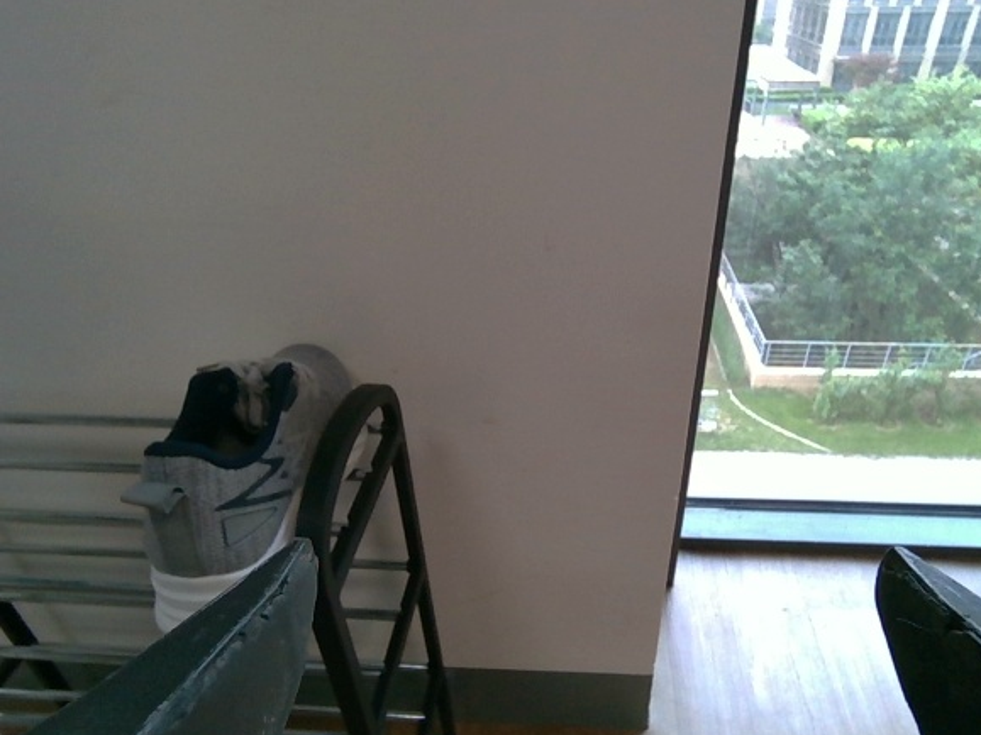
For the shortest reach from an image edge to the grey knit white-soled sneaker at (221, 488), should the arm enter from the right or left edge?
=> Left.
Is there more horizontal room between the grey knit white-soled sneaker at (221, 488) and the left edge of the photo than between it and the right edge?
=> No.
